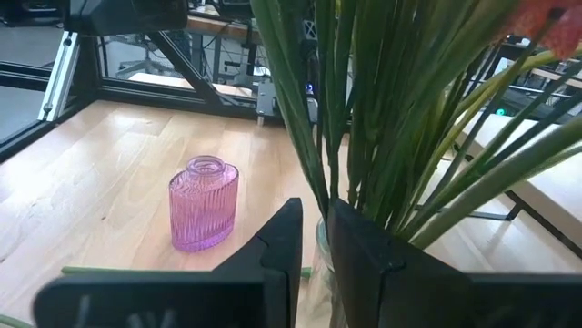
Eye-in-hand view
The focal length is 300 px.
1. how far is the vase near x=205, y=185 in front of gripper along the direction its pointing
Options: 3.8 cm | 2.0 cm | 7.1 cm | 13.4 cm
13.4 cm
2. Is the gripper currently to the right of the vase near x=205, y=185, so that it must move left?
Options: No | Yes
Yes
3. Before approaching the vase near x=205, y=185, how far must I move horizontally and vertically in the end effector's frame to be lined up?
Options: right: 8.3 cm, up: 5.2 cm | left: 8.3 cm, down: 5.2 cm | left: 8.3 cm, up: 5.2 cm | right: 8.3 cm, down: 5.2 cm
left: 8.3 cm, down: 5.2 cm
